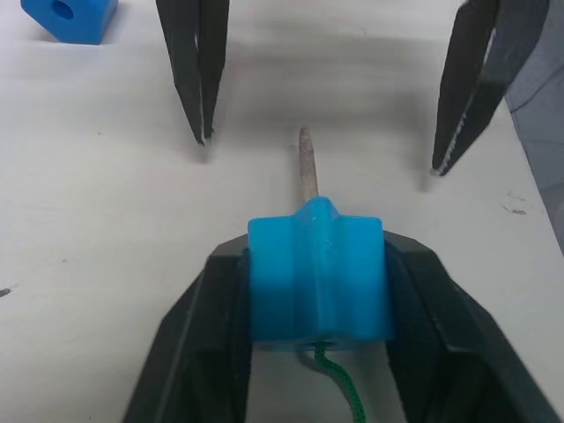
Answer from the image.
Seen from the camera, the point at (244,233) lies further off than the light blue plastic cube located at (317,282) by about 2.6 cm.
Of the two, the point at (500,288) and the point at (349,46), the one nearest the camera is the point at (500,288).
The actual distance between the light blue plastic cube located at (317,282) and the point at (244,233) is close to 3.2 cm.
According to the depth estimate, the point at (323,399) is 8.4 cm from the camera.
